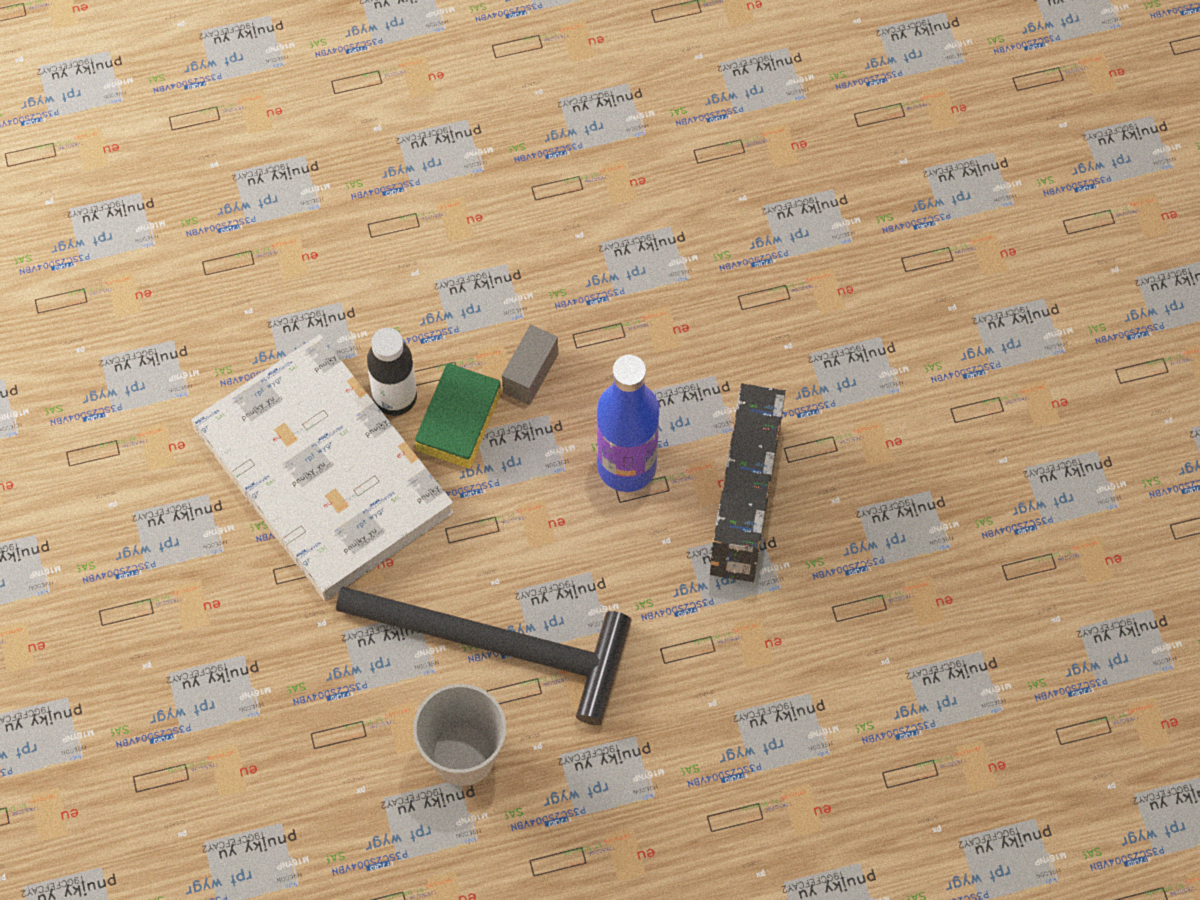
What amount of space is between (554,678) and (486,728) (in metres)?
0.090

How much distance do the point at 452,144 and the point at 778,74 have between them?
35.4cm

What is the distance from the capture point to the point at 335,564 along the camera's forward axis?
119.46 inches

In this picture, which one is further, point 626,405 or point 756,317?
point 756,317

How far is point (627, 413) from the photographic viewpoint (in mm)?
2942

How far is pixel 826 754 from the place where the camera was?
9.805 ft

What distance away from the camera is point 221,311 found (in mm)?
3171

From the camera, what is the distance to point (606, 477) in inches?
121.28

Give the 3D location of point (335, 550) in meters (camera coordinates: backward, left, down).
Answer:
(-3.040, 0.260, 0.099)

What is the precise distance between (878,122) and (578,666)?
688mm

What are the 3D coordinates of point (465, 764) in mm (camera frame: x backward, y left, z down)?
(-2980, 130, 303)

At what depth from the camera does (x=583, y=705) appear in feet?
9.785

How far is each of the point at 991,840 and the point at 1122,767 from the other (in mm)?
149

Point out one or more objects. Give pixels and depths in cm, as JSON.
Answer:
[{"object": "hammer", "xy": [509, 643], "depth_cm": 300.6}, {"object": "block", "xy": [530, 364], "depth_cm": 310.1}]

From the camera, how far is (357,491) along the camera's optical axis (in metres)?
3.064

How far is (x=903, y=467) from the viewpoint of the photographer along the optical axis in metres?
3.105
